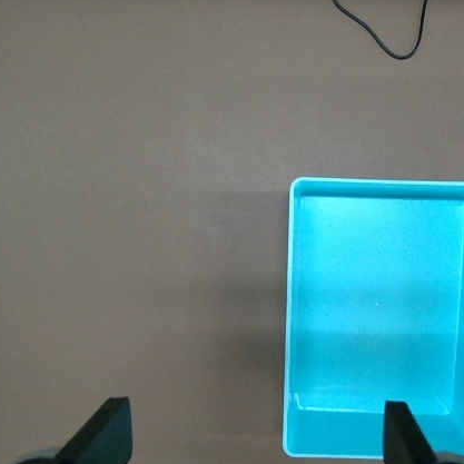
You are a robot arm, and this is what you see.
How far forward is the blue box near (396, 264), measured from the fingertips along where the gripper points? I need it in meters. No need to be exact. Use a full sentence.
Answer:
To be level with the blue box near (396, 264), the gripper must still advance 0.41 meters.
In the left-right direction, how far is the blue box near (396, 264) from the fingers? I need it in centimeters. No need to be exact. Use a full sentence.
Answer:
The left-right offset of the blue box near (396, 264) with respect to the end effector is 16 centimeters right.
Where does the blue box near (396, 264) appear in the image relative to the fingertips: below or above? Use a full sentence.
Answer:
In the image, the blue box near (396, 264) is above the fingertips.
